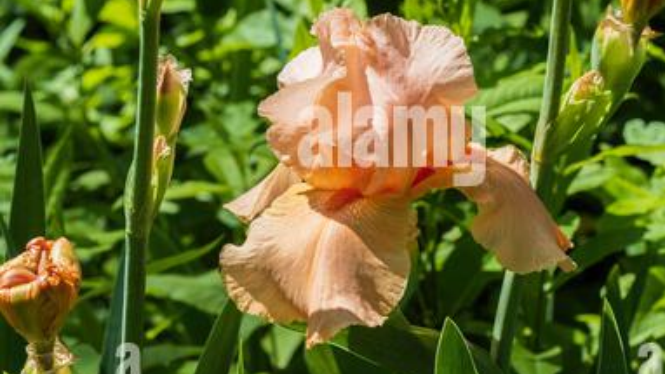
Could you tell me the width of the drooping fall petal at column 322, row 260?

6.8 cm

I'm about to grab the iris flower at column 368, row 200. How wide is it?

12.5 cm

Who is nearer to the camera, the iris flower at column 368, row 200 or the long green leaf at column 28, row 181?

The iris flower

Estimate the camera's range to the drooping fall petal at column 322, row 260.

75.2 cm

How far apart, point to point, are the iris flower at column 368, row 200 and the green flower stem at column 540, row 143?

7.2 cm

